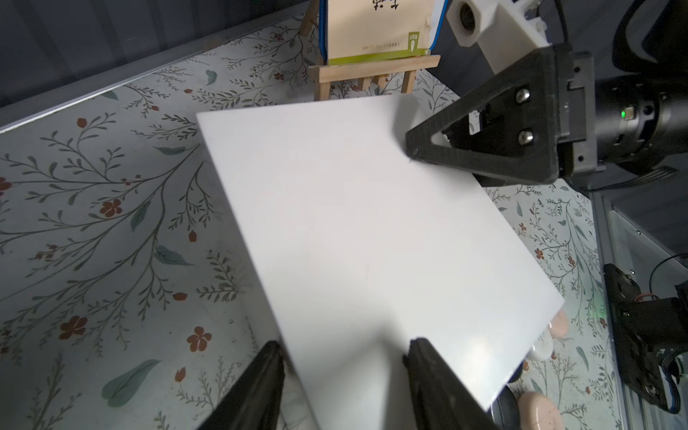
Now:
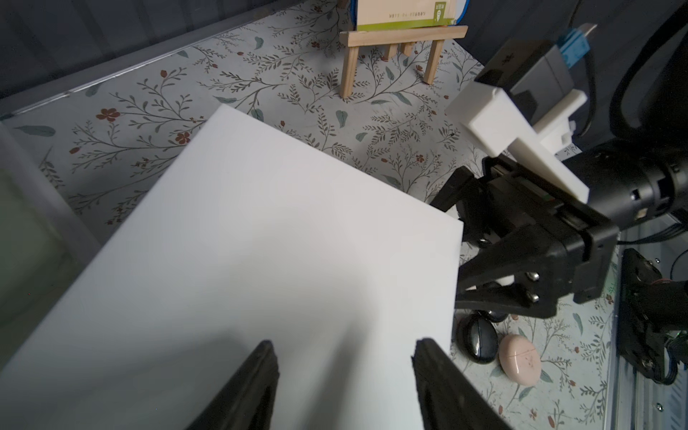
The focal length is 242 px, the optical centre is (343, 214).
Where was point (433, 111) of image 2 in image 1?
hidden
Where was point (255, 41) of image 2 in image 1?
[207, 76]
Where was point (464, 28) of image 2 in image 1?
[437, 57]
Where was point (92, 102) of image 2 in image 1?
out of view
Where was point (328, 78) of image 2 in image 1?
hidden
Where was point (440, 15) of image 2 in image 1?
[414, 45]
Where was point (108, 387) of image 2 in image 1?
out of view
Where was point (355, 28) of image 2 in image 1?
[326, 62]
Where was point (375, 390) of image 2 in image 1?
out of view
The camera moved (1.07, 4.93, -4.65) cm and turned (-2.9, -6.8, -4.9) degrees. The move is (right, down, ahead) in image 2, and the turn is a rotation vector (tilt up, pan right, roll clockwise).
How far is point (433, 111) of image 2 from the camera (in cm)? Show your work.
Same point in image 1: hidden, so can't triangulate
Estimated depth ≈ 42.0 cm
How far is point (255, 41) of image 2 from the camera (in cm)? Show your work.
Same point in image 1: (207, 76)
Lens distortion: small, but non-square pixels can throw off triangulation
Estimated depth ≈ 36.2 cm
